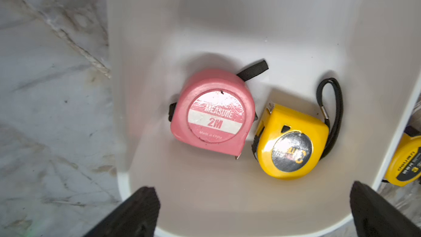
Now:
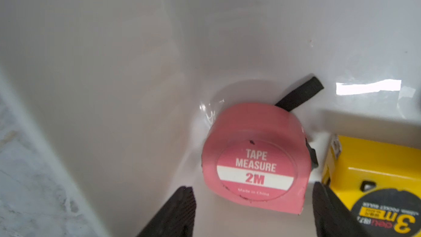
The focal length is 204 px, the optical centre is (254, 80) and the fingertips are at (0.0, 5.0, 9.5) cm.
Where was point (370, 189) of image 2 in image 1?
[286, 131]
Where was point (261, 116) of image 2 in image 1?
[228, 77]
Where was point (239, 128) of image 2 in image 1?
[214, 81]
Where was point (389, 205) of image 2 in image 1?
[294, 143]
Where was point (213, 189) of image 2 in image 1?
[178, 133]
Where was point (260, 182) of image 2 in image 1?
[218, 126]
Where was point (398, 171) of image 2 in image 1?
[302, 121]
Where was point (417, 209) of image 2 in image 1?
[307, 146]
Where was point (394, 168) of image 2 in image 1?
[300, 120]
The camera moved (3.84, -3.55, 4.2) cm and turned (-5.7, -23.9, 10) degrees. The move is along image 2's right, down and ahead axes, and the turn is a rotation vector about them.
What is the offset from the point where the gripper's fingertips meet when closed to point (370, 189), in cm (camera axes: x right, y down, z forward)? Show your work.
In image 1: (286, 131)
Lens distortion: small
Without the rotation = (286, 131) rotated by (5.7, 23.9, -10) degrees = (392, 101)
Parallax in y = 101 − 189 = -88 px
Pixels from centre = 101 − 80 = 21 px
Depth = (focal length × move down − pixels from centre × move ahead) ÷ parallax = (204 × (-3.55) − 21 × 4.2) ÷ (-88) = (-724.2 − 88.2) ÷ (-88) = -812.4 ÷ (-88) = 9.2 cm
Right of the camera ≈ 5.3 cm
Down from the camera ≈ 4.6 cm
From the fingertips = (right, down, depth) − fingertips = (5.3, 4.6, 9.2) − (0.0, 5.0, 9.5) = (5.3, -0.4, -0.3) cm
Would closing now pinch that exact spot? no
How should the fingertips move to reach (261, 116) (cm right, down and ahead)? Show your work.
In image 1: (228, 77)
Lens distortion: small
Without the rotation = (228, 77) rotated by (5.7, 23.9, -10) degrees = (313, 53)
Parallax in y = 53 − 116 = -63 px
Pixels from centre = 53 − 80 = -27 px
Depth = (focal length × move down − pixels from centre × move ahead) ÷ parallax = (204 × (-3.55) − (-27) × 4.2) ÷ (-63) = (-724.2 − (-113.4)) ÷ (-63) = -610.8 ÷ (-63) = 9.7 cm
Right of the camera = (x − centre x) × depth ÷ focal length = (261 − 254) × 9.7 ÷ 204 = 0.3 cm
Down from the camera = (y − centre y) × depth ÷ focal length = (116 − 80) × 9.7 ÷ 204 = 1.7 cm
From the fingertips = (right, down, depth) − fingertips = (0.3, 1.7, 9.7) − (0.0, 5.0, 9.5) = (0.3, -3.3, 0.2) cm
Would closing now pinch that exact spot? no
